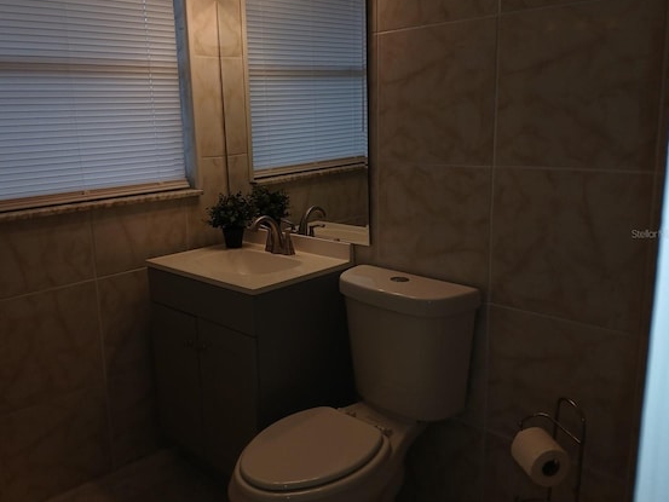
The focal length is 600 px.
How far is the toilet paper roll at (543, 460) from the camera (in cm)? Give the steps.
Edges: (518, 431), (561, 480)
Real span: about 17.0 cm
Apparent span = sqrt((561 - 518)^2 + (480 - 431)^2) = 65 px
Distance from the camera = focal length * real span / apparent span = 600 * 17.0 / 65 = 156.9 cm
